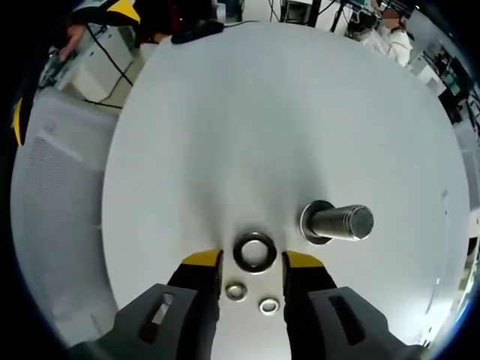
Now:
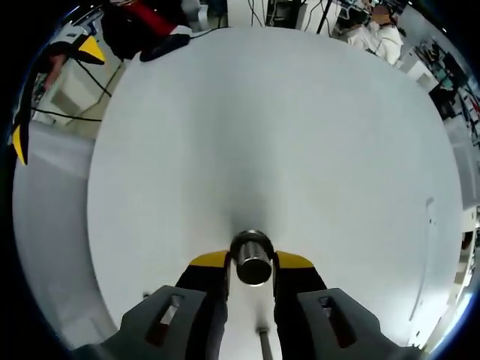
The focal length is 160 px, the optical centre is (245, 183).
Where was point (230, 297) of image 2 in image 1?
hidden
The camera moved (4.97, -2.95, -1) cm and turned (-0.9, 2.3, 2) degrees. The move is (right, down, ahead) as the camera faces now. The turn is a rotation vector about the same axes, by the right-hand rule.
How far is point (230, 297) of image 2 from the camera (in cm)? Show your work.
In image 1: hidden, so can't triangulate
Depth ≈ 12.8 cm
